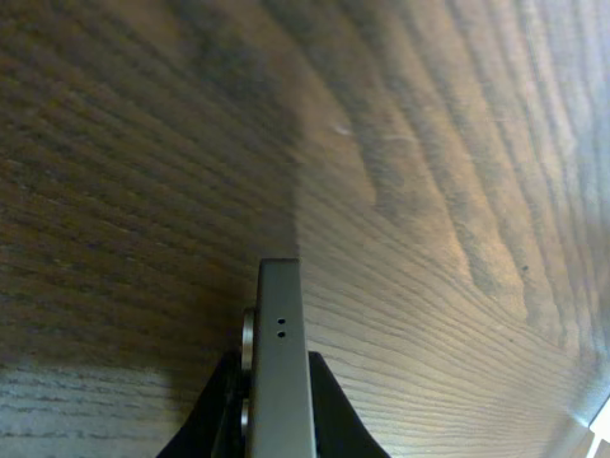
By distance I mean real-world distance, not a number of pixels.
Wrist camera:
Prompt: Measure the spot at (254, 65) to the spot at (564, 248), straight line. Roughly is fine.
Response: 21 cm.

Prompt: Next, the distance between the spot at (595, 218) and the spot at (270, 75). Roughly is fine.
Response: 22 cm.

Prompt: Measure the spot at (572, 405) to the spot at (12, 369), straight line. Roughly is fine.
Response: 50 cm.

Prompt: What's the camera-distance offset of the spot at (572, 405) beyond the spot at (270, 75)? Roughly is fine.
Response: 35 cm.

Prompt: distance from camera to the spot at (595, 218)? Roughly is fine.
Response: 23 cm.

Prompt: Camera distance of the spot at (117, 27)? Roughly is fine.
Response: 6 cm.

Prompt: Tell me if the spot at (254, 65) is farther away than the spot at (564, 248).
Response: No.

